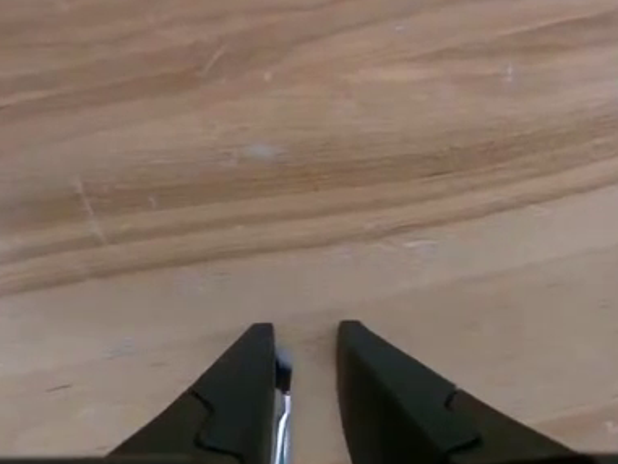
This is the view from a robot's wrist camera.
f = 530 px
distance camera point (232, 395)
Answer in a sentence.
Point (232, 395) is at a depth of 7.1 cm.

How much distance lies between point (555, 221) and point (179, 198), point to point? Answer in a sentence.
Taking depth into account, point (555, 221) and point (179, 198) are 6.6 cm apart.

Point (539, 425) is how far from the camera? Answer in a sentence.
Point (539, 425) appears at a camera distance of 11.0 cm.

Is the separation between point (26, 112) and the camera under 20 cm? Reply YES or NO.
YES

